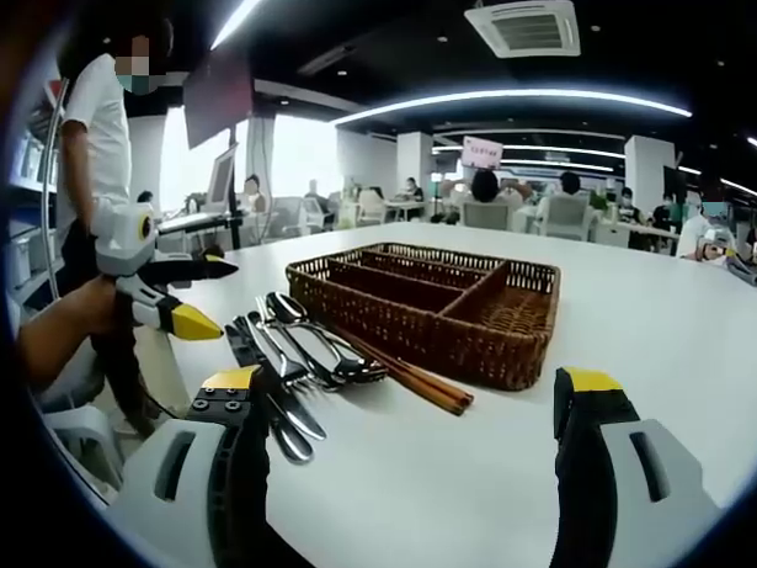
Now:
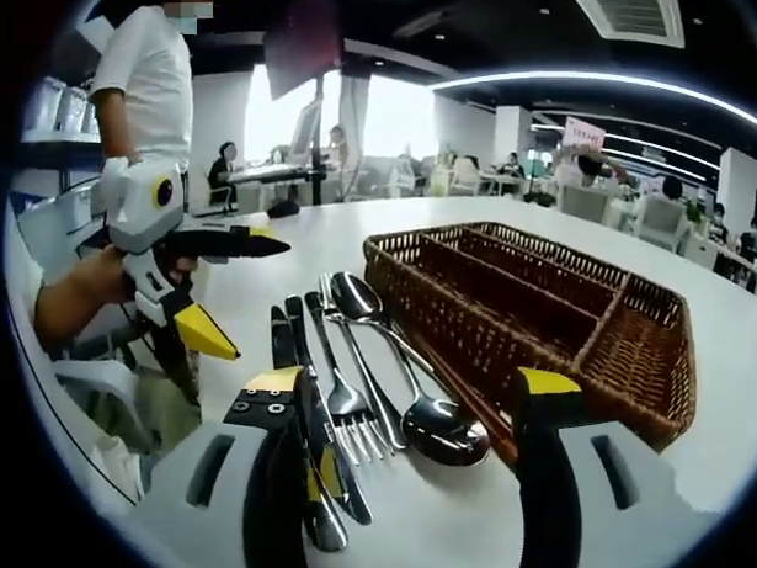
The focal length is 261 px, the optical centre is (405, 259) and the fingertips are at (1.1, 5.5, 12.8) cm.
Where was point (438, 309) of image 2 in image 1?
[349, 304]
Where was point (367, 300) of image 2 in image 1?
[295, 308]
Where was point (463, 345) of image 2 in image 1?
[368, 326]
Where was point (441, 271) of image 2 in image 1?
[346, 281]
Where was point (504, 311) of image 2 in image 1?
[399, 302]
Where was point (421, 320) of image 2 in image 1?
[336, 316]
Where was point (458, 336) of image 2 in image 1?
[363, 321]
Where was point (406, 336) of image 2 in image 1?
[327, 328]
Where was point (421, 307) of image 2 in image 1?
[334, 308]
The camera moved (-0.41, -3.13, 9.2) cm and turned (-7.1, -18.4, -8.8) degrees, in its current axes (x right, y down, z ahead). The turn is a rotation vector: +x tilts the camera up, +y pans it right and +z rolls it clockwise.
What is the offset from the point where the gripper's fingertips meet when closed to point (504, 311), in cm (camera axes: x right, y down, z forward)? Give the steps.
Same point in image 1: (399, 302)
Lens distortion: too large to triangulate
Depth by eye ≈ 24.3 cm
Right of the camera ≈ 9.8 cm
Down from the camera ≈ 5.1 cm
From the fingertips = (right, down, depth) - fingertips = (9.8, 5.1, 24.3) - (1.1, 5.5, 12.8) = (8.7, -0.4, 11.5) cm
Would closing now pinch that exact spot? no
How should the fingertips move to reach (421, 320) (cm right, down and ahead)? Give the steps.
Same point in image 1: (336, 316)
Lens distortion: small
Without the rotation = (336, 316) rotated by (7.1, 18.4, 8.8) degrees = (417, 277)
Parallax in y = 277 - 320 = -43 px
Pixels from centre = 277 - 259 = 18 px
Depth = (focal length × move down - pixels from centre × move ahead) / parallax = (261 × (-3.13) - 18 × 9.2) / (-43) = (-816.93 - 165.6) / (-43) = -982.53 / (-43) = 22.8 cm
Right of the camera = (x - centre x) × depth / focal length = (421 - 405) × 22.8 / 261 = 1.4 cm
Down from the camera = (y - centre y) × depth / focal length = (320 - 259) × 22.8 / 261 = 5.3 cm
From the fingertips = (right, down, depth) - fingertips = (1.4, 5.3, 22.8) - (1.1, 5.5, 12.8) = (0.3, -0.2, 10.0) cm
Would closing now pinch that exact spot? no
